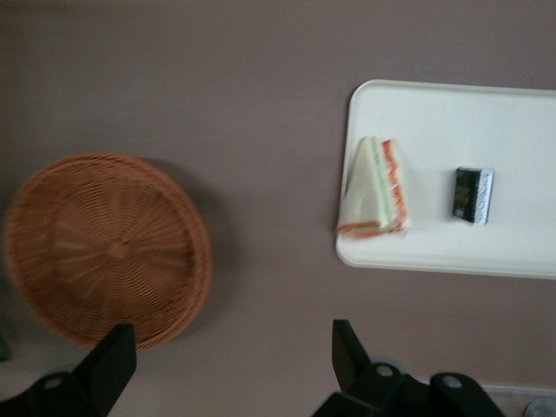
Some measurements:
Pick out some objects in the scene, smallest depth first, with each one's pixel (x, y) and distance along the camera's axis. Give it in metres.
wrapped sandwich: [373, 202]; 0.421 m
small black package: [473, 193]; 0.444 m
white tray: [438, 129]; 0.478 m
brown wicker basket: [95, 242]; 0.510 m

